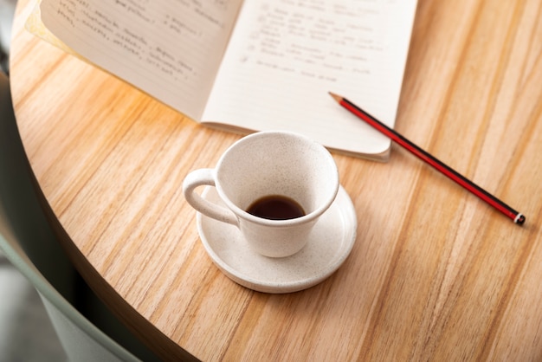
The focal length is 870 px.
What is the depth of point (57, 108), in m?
0.682
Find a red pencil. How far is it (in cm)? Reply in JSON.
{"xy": [431, 159], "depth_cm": 65.4}
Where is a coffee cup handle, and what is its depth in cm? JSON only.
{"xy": [201, 201], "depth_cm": 57.5}
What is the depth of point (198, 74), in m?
0.710
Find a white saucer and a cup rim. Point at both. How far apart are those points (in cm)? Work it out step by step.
White saucer: pixel (285, 268), depth: about 59.7 cm
Cup rim: pixel (284, 221), depth: about 54.6 cm
Difference in the image plane: about 3.5 cm
Depth difference = 59.7 - 54.6 = 5.1 cm
Straight-line distance = sqrt(difference in the image plane^2 + depth difference^2) = sqrt(3.5^2 + 5.1^2) = 6.2 cm
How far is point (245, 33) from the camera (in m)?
0.743
